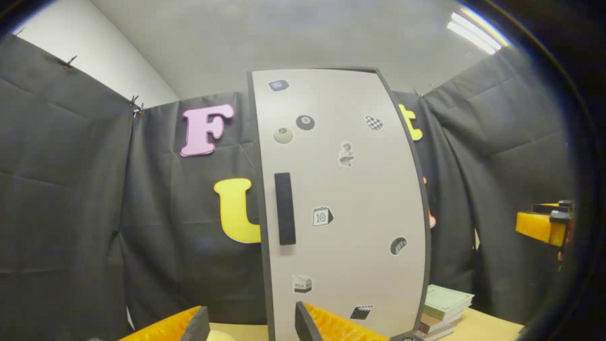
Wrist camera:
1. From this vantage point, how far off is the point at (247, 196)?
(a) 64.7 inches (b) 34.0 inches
b
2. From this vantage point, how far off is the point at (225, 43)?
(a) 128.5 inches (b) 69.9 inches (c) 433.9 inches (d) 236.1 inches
b
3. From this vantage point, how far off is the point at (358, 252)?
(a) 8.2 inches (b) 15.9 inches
b
